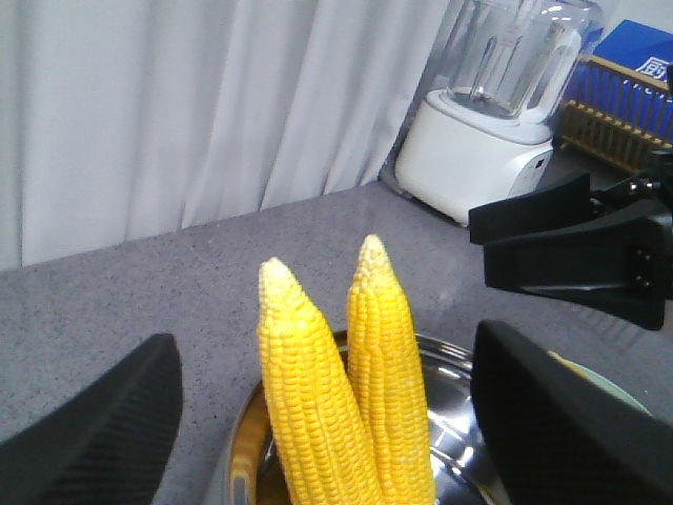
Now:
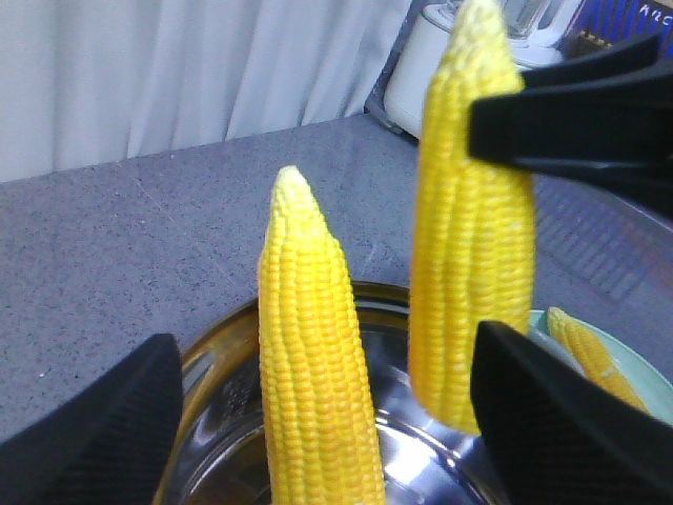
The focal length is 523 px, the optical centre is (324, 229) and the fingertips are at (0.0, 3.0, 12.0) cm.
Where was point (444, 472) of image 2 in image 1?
[451, 479]
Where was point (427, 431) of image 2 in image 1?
[437, 447]
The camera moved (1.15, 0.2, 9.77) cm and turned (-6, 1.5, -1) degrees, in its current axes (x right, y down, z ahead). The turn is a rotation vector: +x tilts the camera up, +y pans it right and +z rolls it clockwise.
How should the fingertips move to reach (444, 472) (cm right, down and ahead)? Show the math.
Same point in image 1: (451, 479)
Lens distortion: small
Corrected for the turn = (451, 479) rotated by (6, -1.5, 1) degrees = (428, 415)
Parallax in y = 415 - 472 = -57 px
Pixels from centre = 415 - 229 = 186 px
Depth = (focal length * move down - pixels from centre * move ahead) / parallax = (523 * 0.2 - 186 * 9.77) / (-57) = (104.6 - 1817.22) / (-57) = -1712.62 / (-57) = 30.0 cm
Right of the camera ≈ 6.8 cm
Down from the camera ≈ 13.8 cm
From the fingertips = (right, down, depth) - fingertips = (6.8, 13.8, 30.0) - (0.0, 3.0, 12.0) = (6.8, 10.8, 18.0) cm
If I closed now, would that point be between the fingertips? no
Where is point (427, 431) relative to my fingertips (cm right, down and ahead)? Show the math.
Same point in image 1: (437, 447)
Lens distortion: small
Corrected for the turn = (437, 447) rotated by (6, -1.5, 1) degrees = (416, 386)
Parallax in y = 386 - 431 = -45 px
Pixels from centre = 386 - 229 = 157 px
Depth = (focal length * move down - pixels from centre * move ahead) / parallax = (523 * 0.2 - 157 * 9.77) / (-45) = (104.6 - 1533.89) / (-45) = -1429.29 / (-45) = 31.8 cm
Right of the camera = (x - centre x) * depth / focal length = (427 - 324) * 31.8 / 523 = 6.3 cm
Down from the camera = (y - centre y) * depth / focal length = (431 - 229) * 31.8 / 523 = 12.3 cm
From the fingertips = (right, down, depth) - fingertips = (6.3, 12.3, 31.8) - (0.0, 3.0, 12.0) = (6.3, 9.3, 19.8) cm
If I closed now, would that point be between the fingertips? no
